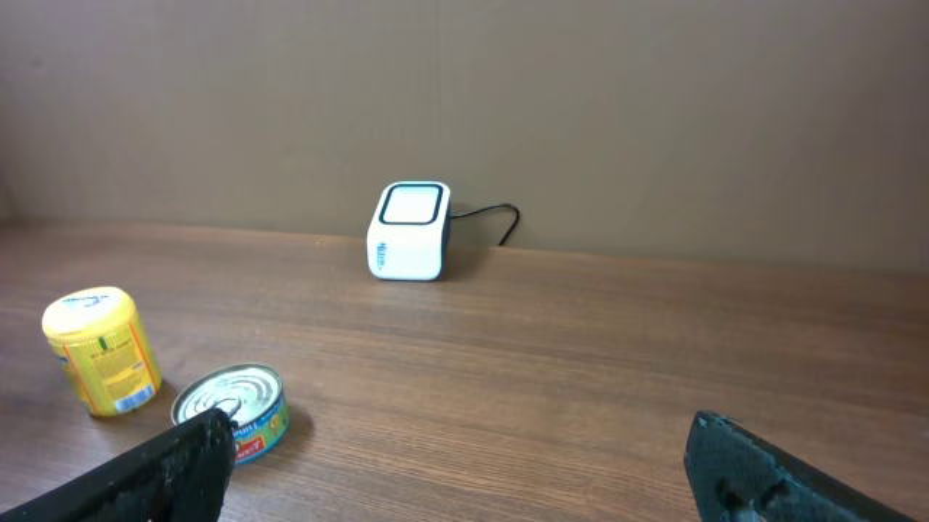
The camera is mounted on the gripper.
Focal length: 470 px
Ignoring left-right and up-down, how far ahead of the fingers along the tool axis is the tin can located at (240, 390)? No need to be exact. 20 centimetres
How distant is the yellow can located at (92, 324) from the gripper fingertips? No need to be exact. 36 centimetres
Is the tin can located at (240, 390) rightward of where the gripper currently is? no
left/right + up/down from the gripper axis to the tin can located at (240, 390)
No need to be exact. left by 16 centimetres, then down by 16 centimetres
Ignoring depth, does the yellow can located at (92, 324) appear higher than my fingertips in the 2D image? yes
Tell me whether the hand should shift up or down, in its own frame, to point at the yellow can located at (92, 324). down
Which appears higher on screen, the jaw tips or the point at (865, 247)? the point at (865, 247)
